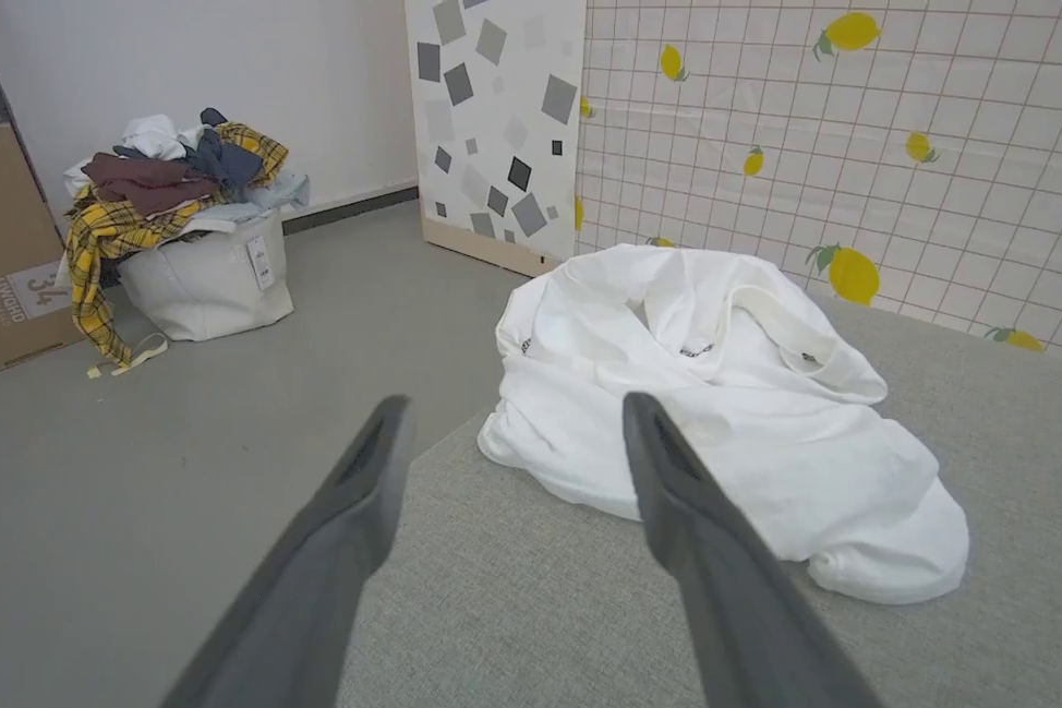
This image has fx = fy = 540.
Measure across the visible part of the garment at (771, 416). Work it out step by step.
True size ≈ 25.6 cm
Opposite edges: (499, 324), (937, 472)
Size in pixels = √((937 − 499)² + (472 − 324)²) = 462 px
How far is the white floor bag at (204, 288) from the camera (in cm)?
115.0
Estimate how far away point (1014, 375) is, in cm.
36.8
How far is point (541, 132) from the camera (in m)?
1.21
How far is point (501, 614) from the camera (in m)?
0.24
